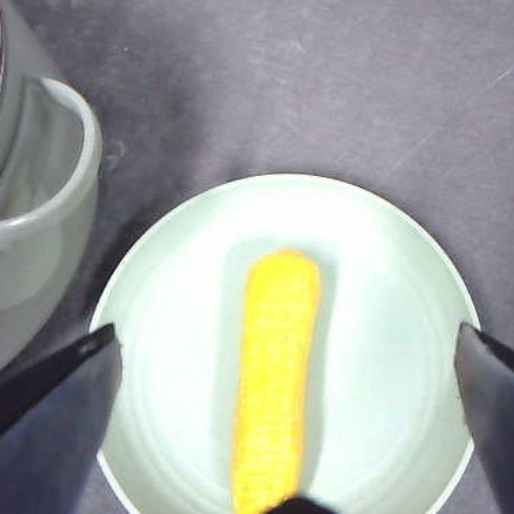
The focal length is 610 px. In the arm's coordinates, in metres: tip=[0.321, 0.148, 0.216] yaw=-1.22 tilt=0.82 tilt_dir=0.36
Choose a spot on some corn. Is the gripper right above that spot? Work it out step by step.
Corn: pixel (276, 378)
Where the gripper would land: (287, 433)
Error right in the picture ≈ -0.006 m
Error up in the picture ≈ 0.025 m
Picture right, in the arm's axes = (cos(yaw), sin(yaw)) = (cos(-1.22), sin(-1.22)) = (0.344, -0.939)
Picture up, in the arm's axes = (-sin(yaw), cos(yaw)) = (0.939, 0.344)
Move = error right × picture right + error up × picture up = -0.006 × (0.344, -0.939) + 0.025 × (0.939, 0.344) = (0.021, 0.014) m
Goal = tip + move = (0.321, 0.148) + (0.021, 0.014) = (0.342, 0.162) m
Length of the move = √(0.021² + 0.014²) = 0.025 m
Lined up (within 0.02 m)? 0.025 ≥ 0.02, so no
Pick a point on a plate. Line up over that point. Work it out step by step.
Plate: pixel (401, 291)
Where the gripper would land: (287, 433)
Error right in the picture ≈ 0.063 m
Error up in the picture ≈ 0.079 m
Picture right, in the arm's axes = (cos(yaw), sin(yaw)) = (cos(-1.22), sin(-1.22)) = (0.344, -0.939)
Picture up, in the arm's axes = (-sin(yaw), cos(yaw)) = (0.939, 0.344)
Move = error right × picture right + error up × picture up = 0.063 × (0.344, -0.939) + 0.079 × (0.939, 0.344) = (0.096, -0.032) m
Goal = tip + move = (0.321, 0.148) + (0.096, -0.032) = (0.417, 0.116) m
Length of the move = √(0.096² + (-0.032)²) = 0.101 m
Lined up to begin with (within 0.02 m)? 0.101 ≥ 0.02, so no
